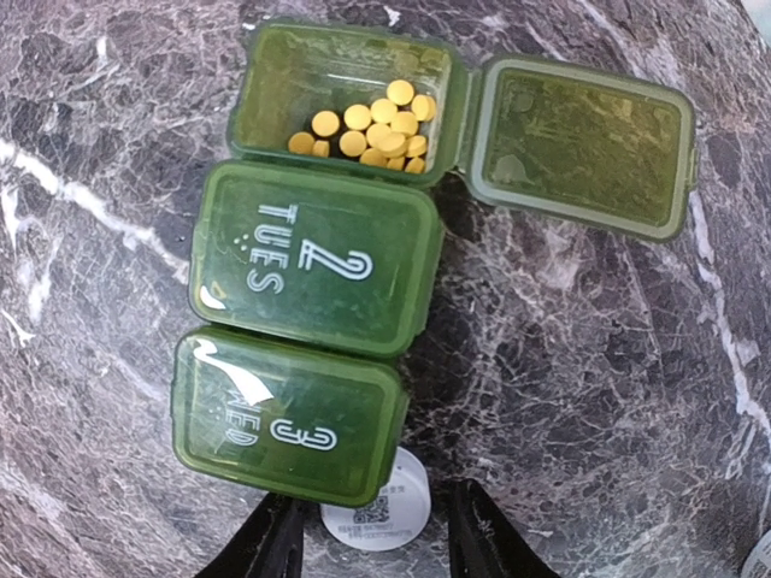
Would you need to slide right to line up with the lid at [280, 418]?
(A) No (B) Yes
A
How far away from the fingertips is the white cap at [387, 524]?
1.0 centimetres.
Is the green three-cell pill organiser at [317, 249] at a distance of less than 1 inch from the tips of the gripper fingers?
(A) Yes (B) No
B
